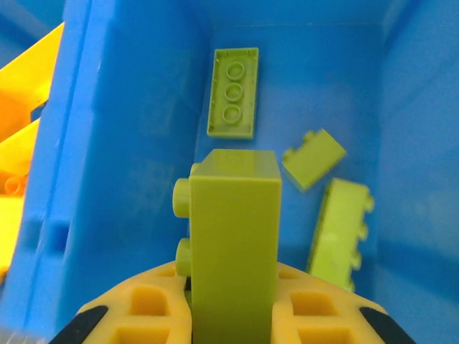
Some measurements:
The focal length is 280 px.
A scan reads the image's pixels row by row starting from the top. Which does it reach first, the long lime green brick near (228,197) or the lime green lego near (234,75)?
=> the lime green lego
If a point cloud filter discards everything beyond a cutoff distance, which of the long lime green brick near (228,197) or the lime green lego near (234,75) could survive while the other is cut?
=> the long lime green brick
